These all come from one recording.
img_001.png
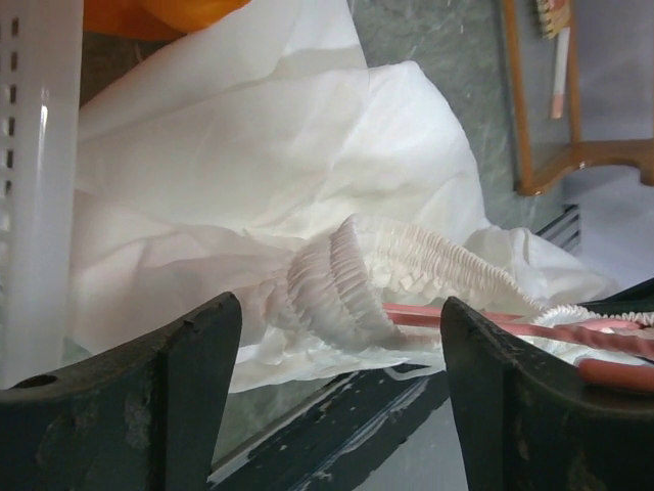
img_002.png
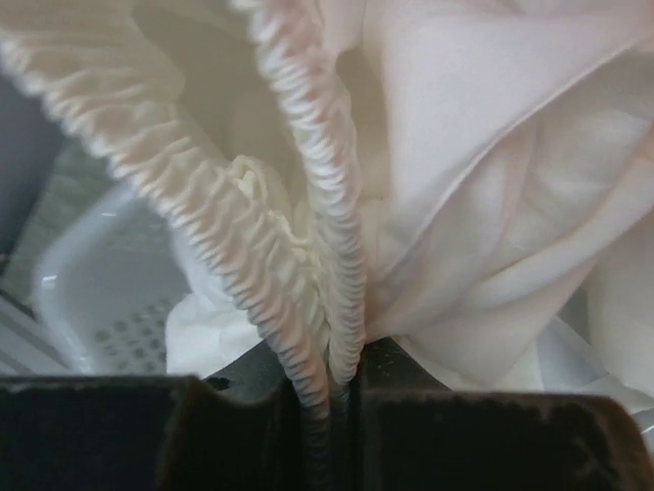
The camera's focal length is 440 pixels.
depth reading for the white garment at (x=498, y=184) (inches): 3.7
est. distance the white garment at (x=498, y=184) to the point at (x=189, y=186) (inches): 2.5
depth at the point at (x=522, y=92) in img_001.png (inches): 20.3
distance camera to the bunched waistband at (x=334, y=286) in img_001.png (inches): 5.9
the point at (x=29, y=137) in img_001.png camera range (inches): 5.7
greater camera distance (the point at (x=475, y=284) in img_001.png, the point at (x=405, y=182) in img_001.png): point at (x=405, y=182) in img_001.png
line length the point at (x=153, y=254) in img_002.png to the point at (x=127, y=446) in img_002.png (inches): 11.4
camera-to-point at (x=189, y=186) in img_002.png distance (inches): 2.9
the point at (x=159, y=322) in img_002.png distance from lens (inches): 12.1
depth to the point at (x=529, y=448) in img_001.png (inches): 2.7
